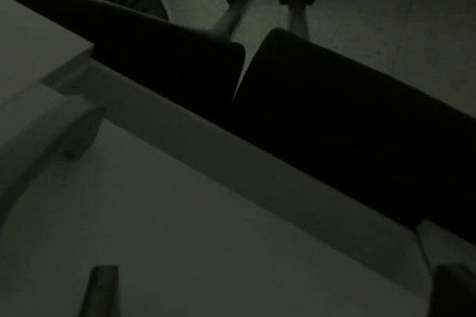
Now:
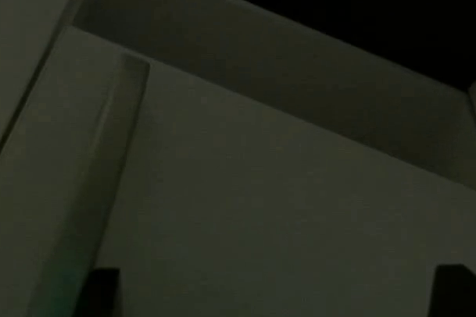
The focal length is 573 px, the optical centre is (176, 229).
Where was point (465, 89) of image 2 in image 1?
[413, 228]
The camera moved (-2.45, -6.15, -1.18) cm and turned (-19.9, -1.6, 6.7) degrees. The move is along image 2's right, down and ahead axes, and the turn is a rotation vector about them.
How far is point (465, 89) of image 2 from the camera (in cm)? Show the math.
Same point in image 1: (413, 228)
Lens distortion: small
Corrected for the turn = (413, 228) rotated by (19.9, 1.6, -6.7) degrees = (436, -13)
Parallax in y = -13 - 89 = -102 px
Pixels from centre = -13 - 229 = -242 px
Depth = (focal length * move down - pixels from centre * move ahead) / parallax = (573 * (-6.15) - (-242) * (-1.18)) / (-102) = (-3523.95 - 285.56) / (-102) = -3809.51 / (-102) = 37.3 cm
